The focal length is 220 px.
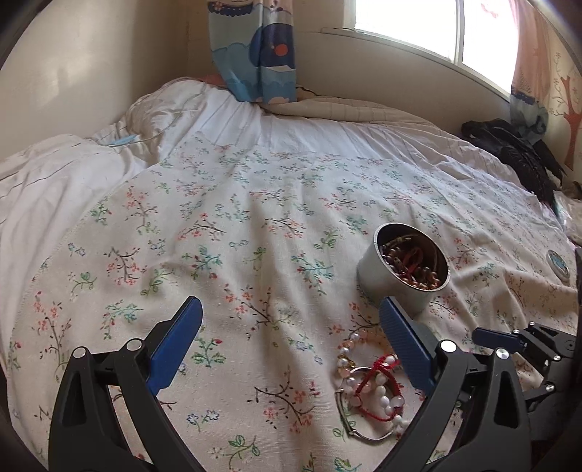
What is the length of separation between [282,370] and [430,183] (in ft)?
1.526

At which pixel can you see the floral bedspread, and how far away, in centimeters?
[232,224], 29.1 centimeters

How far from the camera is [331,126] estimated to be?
2.268ft

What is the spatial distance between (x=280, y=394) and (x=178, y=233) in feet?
0.706

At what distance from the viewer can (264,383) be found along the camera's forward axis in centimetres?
14.9

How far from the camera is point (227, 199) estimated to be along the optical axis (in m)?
0.313

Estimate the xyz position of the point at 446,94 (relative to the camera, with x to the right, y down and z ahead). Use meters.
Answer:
(0.819, -0.742, 0.769)

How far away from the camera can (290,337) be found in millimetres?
167

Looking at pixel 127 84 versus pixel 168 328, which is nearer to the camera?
pixel 168 328

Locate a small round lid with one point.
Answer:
[557,263]

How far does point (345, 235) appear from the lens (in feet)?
0.917

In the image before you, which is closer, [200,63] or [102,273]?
[102,273]

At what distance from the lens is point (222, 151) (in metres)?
0.494

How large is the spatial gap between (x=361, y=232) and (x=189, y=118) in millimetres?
508

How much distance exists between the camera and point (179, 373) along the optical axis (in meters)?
0.137

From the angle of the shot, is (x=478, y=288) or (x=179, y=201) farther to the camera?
(x=179, y=201)

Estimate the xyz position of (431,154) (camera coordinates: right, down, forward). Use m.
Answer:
(0.459, -0.264, 0.581)

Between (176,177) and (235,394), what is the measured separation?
1.196ft

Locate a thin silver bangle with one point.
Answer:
(357, 422)

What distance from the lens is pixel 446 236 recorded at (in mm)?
279
